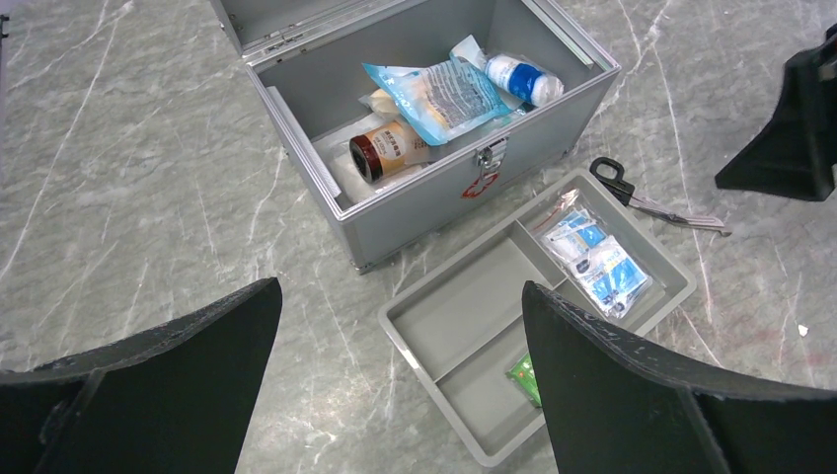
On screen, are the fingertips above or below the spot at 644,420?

above

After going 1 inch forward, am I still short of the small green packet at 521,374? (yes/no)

yes

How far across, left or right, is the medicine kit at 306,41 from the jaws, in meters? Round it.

0.09 meters to the left

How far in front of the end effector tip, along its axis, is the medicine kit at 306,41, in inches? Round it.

around 10 inches

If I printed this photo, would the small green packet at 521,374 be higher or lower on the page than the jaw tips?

lower

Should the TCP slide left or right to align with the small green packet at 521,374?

right

